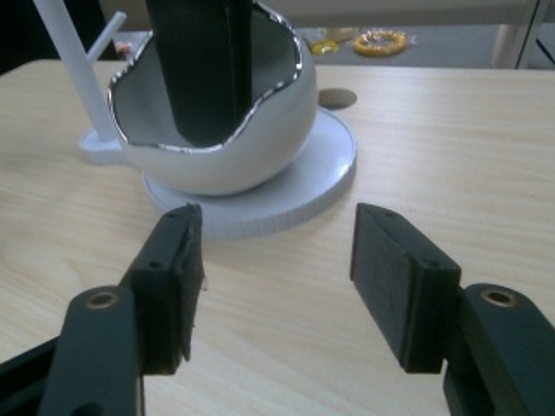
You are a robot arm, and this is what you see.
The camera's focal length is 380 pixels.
Q1. Identify the one closer to the camera: point <387, 101> or point <106, 262>.
A1. It's point <106, 262>.

Q2. Point <439, 49> or point <467, 271>, which one's closer?
A2. Looks like point <467, 271>.

Q3. I need to know which of point <212, 193> and point <378, 101> is farther from the camera.
A3. That would be point <378, 101>.

Q4. Where along the depth axis is point <35, 328>, counting from the camera (meters)?
A4. Depth: 0.204 meters.

